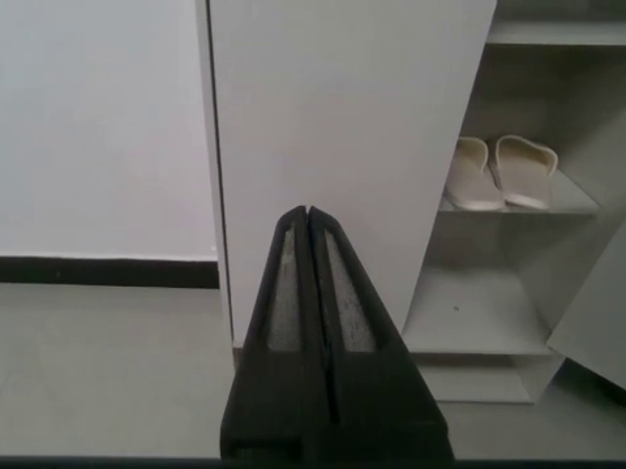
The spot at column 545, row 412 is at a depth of 812 millimetres.
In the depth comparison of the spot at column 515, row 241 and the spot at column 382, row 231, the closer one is the spot at column 382, row 231.
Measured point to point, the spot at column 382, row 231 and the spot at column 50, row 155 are 636 millimetres apart.
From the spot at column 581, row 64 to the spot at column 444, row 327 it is 458 millimetres.
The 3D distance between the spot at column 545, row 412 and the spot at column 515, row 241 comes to 316 millimetres.
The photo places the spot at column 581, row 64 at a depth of 688 millimetres.
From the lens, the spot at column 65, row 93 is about 700 millimetres away.
